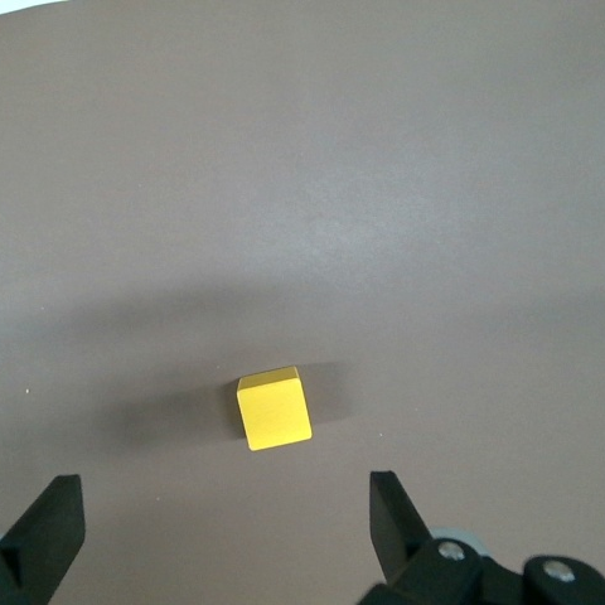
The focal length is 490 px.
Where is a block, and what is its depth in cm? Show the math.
Location: (275, 407)
Endpoints: (241, 416), (305, 402)
Apparent span = sqrt((305 - 241)^2 + (416 - 402)^2) = 66 px
Real span: about 5.1 cm
Depth = focal length * real span / apparent span = 490 * 5.1 / 66 = 37.9 cm
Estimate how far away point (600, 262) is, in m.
0.413
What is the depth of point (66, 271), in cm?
42.0
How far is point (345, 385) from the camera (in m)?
0.425
